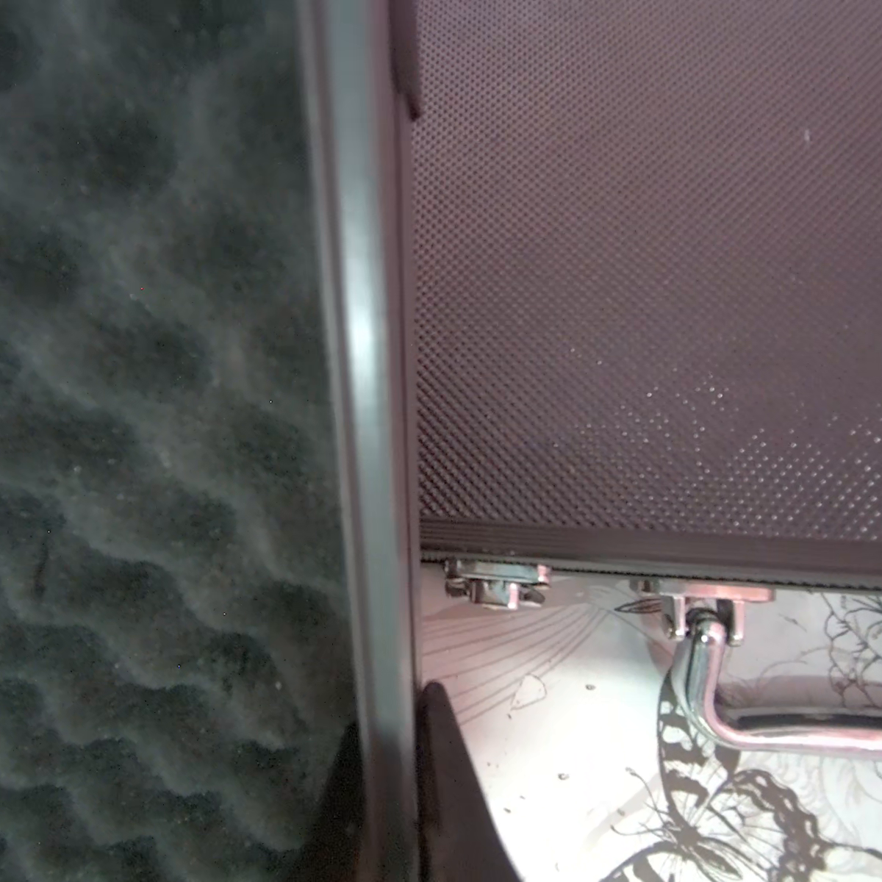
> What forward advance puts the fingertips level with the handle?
Only counting the approach direction, the handle is forward of the fingertip plane by 2.8 centimetres.
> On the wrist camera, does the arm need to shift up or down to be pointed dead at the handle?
As shown by the wrist cam, the gripper reaches the handle in aim by moving down.
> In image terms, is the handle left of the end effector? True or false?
False.
